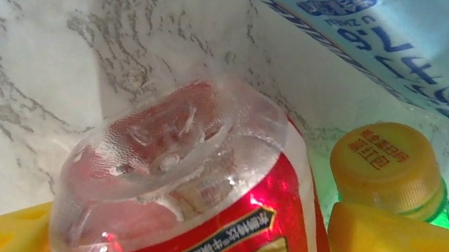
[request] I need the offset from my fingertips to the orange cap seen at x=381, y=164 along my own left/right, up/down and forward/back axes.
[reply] right by 5.3 centimetres / up by 1.2 centimetres / forward by 1.0 centimetres
